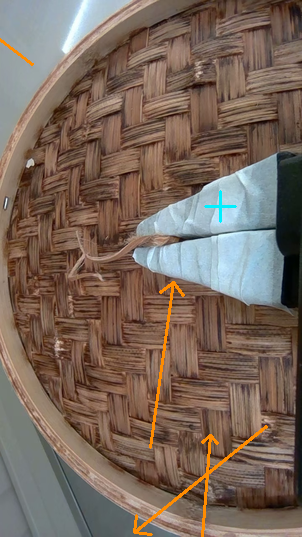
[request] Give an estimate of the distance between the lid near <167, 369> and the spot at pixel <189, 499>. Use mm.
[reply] 63 mm.
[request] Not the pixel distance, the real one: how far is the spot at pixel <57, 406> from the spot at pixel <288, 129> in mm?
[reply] 190 mm.
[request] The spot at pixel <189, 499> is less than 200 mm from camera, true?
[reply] Yep.
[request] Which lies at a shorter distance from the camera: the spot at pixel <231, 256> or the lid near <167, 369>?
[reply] The spot at pixel <231, 256>.
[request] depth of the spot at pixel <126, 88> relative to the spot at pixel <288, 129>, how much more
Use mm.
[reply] 34 mm.
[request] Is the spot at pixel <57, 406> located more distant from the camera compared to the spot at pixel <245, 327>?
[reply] Yep.
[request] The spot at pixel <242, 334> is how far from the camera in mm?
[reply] 121 mm.
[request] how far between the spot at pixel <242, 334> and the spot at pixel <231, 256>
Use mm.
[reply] 55 mm.
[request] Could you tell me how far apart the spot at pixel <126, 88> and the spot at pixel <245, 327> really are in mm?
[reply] 142 mm.
